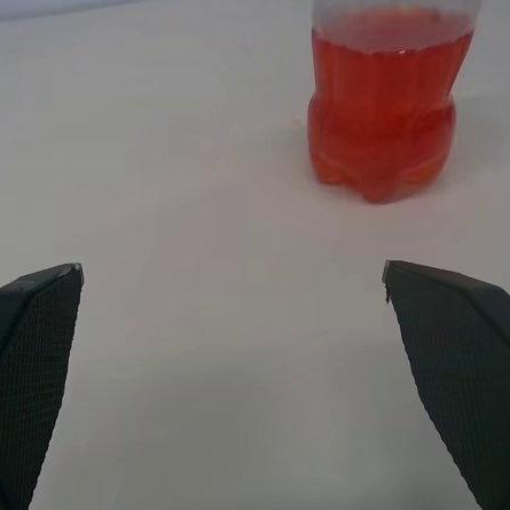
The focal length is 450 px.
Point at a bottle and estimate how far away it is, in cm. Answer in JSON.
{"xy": [368, 62], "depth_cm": 18.5}
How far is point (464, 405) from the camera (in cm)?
7.3
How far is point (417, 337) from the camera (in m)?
0.088
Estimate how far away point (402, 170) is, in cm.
20.4
